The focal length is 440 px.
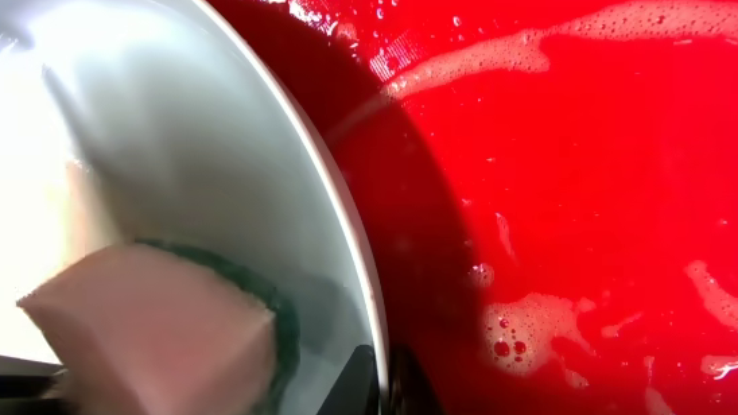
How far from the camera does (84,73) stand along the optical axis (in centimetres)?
11.4

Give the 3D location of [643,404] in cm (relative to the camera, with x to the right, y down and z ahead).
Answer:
(4.9, 3.5, 7.6)

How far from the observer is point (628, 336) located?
2.96 inches

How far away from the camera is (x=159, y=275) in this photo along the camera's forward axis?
0.342 feet

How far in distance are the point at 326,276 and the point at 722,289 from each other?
0.071 m

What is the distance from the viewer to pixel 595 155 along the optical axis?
7.2 centimetres

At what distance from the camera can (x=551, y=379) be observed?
0.082 metres

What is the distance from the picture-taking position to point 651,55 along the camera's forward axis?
2.61 inches

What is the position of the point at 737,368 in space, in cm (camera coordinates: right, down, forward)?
(6.0, 2.6, 6.9)

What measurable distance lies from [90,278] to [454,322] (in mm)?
80

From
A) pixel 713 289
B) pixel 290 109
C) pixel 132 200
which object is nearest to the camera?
pixel 713 289

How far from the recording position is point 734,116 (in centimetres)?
6.3

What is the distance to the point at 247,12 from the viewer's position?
0.095 meters

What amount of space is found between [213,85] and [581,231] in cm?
8.2

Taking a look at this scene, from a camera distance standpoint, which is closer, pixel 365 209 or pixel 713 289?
pixel 713 289

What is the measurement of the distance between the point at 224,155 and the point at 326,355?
5.1cm

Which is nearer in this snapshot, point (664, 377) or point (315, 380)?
point (664, 377)

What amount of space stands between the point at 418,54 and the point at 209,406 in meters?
0.083

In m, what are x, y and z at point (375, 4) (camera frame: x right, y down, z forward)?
(0.001, -0.039, 0.083)

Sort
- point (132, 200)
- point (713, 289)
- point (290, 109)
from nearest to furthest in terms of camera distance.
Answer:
point (713, 289), point (290, 109), point (132, 200)

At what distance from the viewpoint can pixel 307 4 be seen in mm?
89

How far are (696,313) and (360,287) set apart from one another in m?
0.060
